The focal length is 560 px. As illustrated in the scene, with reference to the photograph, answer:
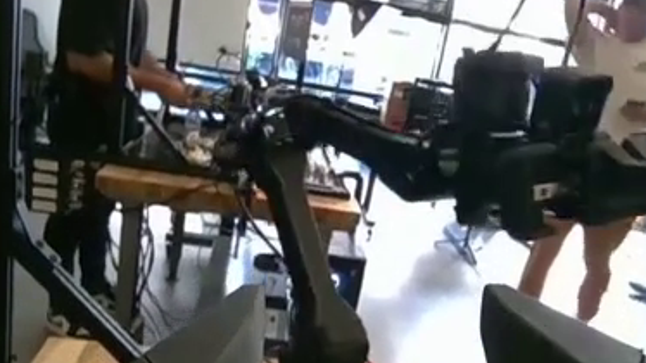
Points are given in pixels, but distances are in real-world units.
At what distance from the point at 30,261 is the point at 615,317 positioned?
370.8 centimetres

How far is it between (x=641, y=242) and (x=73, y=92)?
15.355 feet

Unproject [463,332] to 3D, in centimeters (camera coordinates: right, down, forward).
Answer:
(75.8, 81.2, 296.3)

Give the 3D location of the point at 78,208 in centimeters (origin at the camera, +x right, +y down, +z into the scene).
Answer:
(-76.5, 8.5, 177.3)

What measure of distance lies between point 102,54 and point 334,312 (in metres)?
1.407

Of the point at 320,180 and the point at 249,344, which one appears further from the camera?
the point at 320,180

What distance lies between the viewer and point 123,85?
1.778 metres

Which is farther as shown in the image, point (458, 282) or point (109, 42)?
point (458, 282)

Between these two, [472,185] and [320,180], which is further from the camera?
[320,180]

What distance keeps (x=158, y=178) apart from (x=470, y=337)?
1.943 metres

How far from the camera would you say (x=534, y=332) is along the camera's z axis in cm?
8.2

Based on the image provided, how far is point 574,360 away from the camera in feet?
0.237

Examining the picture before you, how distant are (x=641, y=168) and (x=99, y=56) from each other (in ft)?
5.567

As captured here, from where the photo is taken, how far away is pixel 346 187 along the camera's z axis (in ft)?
6.430

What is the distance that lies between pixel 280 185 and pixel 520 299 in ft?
1.936

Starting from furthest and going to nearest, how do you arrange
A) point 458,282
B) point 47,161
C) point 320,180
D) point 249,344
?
1. point 458,282
2. point 320,180
3. point 47,161
4. point 249,344

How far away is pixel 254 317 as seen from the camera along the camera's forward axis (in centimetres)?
9.0

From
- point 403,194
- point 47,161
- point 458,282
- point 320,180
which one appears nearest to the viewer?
point 403,194

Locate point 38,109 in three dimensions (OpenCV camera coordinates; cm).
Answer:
(-87.9, -22.0, 176.9)

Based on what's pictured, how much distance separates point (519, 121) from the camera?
1.489ft

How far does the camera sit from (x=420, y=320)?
3.022 metres

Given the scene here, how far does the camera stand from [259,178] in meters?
0.692

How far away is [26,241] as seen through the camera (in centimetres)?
58.0
